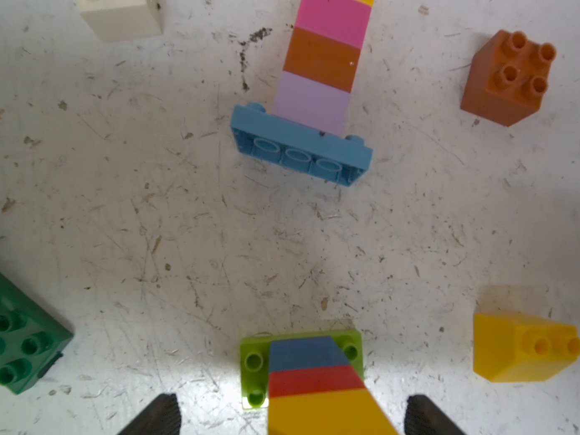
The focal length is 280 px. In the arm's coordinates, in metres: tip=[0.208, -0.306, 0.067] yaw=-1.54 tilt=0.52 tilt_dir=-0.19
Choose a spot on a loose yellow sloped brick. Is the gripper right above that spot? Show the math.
Loose yellow sloped brick: at (522, 348)
Where the gripper would land: (292, 409)
Error right in the image: about 0.110 m
Error up in the image: about 0.009 m
Image right, in the arm's axes = (cos(yaw), sin(yaw)) = (cos(-1.54), sin(-1.54)) = (0.031, -1.000)
Image up, in the arm's axes = (-sin(yaw), cos(yaw)) = (1.000, 0.031)
Move = error right * image right + error up * image up = 0.110 * (0.031, -1.000) + 0.009 * (1.000, 0.031) = (0.012, -0.110) m
New position = tip + move = (0.208, -0.306) + (0.012, -0.110) = (0.220, -0.416) m
Distance to move = sqrt(0.012^2 + (-0.110)^2) = 0.111 m
Lined up (within 0.02 m)? 0.111 >= 0.02, so no
